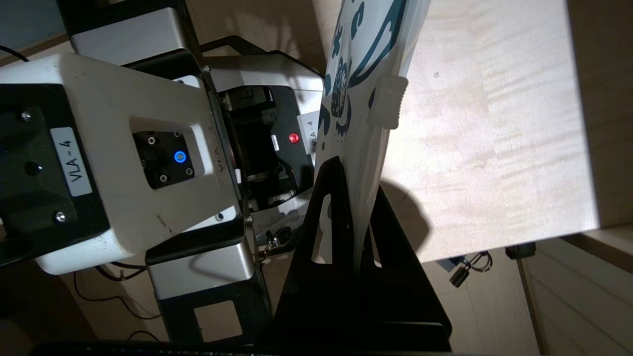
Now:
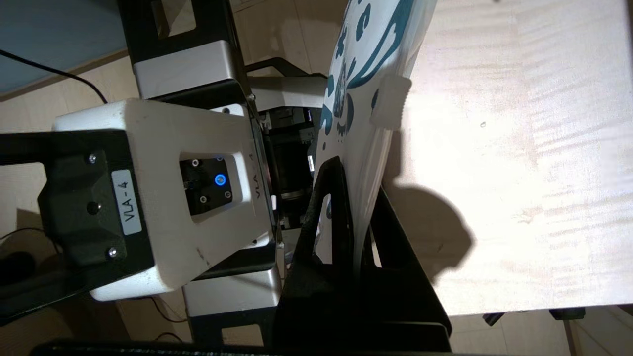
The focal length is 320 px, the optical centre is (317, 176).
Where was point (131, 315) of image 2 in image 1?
[99, 317]
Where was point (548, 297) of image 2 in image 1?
[503, 236]
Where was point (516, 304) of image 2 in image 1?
[476, 246]
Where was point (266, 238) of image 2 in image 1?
[232, 212]
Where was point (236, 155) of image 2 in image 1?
[194, 127]
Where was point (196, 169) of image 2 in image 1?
[153, 148]
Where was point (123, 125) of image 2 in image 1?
[60, 79]
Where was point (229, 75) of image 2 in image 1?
[180, 45]
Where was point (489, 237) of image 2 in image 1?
[448, 184]
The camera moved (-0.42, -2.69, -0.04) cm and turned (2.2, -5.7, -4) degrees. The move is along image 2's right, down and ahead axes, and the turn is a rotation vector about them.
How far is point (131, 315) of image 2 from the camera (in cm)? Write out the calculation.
In image 1: (99, 317)
Lens distortion: small
Without the rotation = (99, 317) rotated by (-2.2, 5.7, 4) degrees = (131, 309)
Disparity in y = 309 - 315 = -6 px, too small to triangulate
Estimated depth ≈ 138.2 cm
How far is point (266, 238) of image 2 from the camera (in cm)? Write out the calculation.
In image 1: (232, 212)
Lens distortion: small
Without the rotation = (232, 212) rotated by (-2.2, 5.7, 4) degrees = (262, 219)
Disparity in y = 219 - 238 = -19 px
Pixels from centre = 219 - 176 = 43 px
Depth = (focal length * move down - pixels from centre * move ahead) / disparity = (320 * (-2.69) - 43 * (-0.04)) / (-19) = (-860.8 - (-1.72)) / (-19) = -859.08 / (-19) = 45.2 cm
